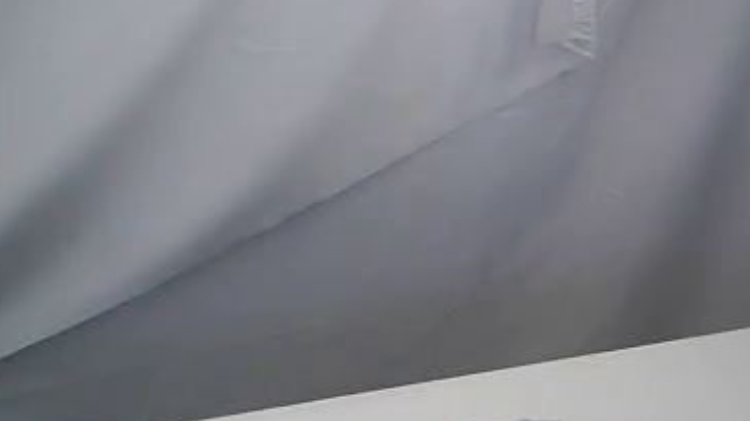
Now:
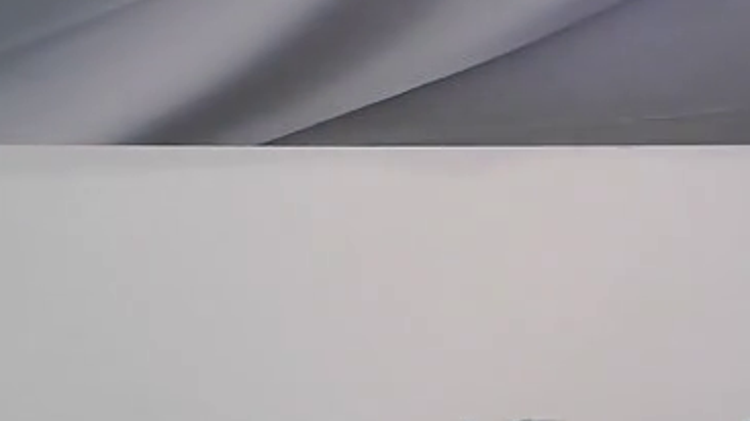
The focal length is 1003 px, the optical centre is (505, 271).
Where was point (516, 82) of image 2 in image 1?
[136, 325]
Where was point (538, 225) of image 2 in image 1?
out of view
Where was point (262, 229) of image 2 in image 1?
out of view
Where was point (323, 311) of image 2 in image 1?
out of view
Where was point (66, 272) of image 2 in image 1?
out of view
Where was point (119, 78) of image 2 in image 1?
out of view
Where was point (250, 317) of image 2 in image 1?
out of view
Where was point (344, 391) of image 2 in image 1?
out of view
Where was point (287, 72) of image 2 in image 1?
out of view
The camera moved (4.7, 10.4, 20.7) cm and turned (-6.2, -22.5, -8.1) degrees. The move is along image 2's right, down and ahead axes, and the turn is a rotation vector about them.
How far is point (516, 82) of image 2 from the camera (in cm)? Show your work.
In image 1: (136, 325)
Lens distortion: small
Corrected for the turn = (136, 325) rotated by (6.2, 22.5, 8.1) degrees = (548, 193)
Disparity in y = 193 − 82 = 111 px
Pixels from centre = 193 − 271 = -78 px
Depth = (focal length × move down − pixels from centre × move ahead) ÷ disparity = (1003 × 10.4 − (-78) × 20.7) ÷ 111 = (10431.2 − (-1614.6)) ÷ 111 = 12045.8 ÷ 111 = 108.5 cm
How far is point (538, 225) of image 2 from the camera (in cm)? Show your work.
In image 1: out of view, so can't triangulate
Estimated depth ≈ 58.8 cm
